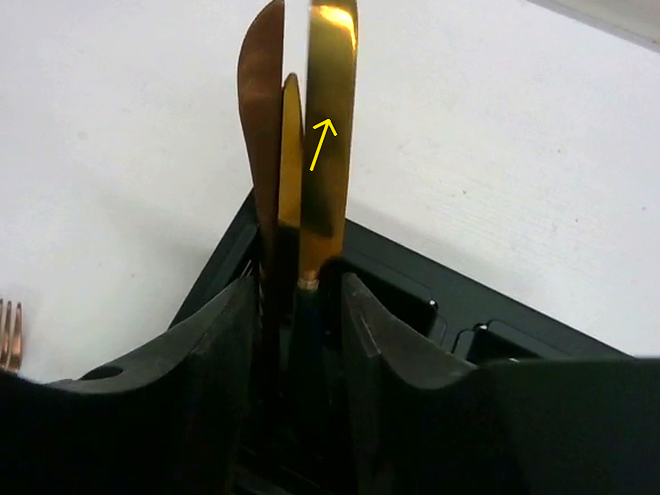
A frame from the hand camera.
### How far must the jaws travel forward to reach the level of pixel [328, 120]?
The approach depth from the fingertips to pixel [328, 120] is about 15 mm.

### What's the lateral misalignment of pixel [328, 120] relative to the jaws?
The off-center distance of pixel [328, 120] from the gripper centerline is 9 mm right.

